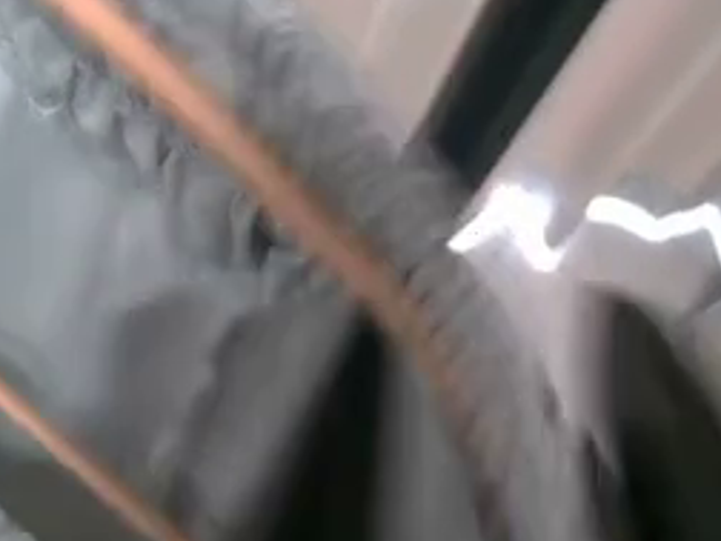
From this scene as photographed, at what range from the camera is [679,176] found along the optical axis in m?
1.433

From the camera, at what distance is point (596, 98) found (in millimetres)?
1234

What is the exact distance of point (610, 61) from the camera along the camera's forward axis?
1157 mm

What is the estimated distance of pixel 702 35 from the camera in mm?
1126
